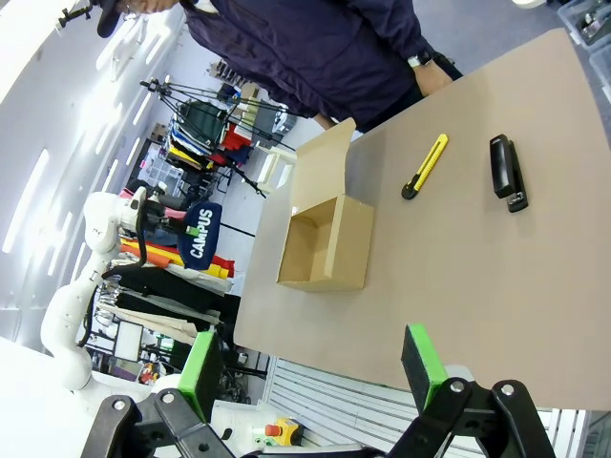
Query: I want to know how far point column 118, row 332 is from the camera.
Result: Roughly 1.41 meters from the viewpoint.
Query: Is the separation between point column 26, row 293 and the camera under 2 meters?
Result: no
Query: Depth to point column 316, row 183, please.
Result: About 0.82 meters from the camera.
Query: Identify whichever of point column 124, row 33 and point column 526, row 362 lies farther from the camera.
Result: It would be point column 124, row 33.
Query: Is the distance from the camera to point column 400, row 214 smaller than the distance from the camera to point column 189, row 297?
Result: yes
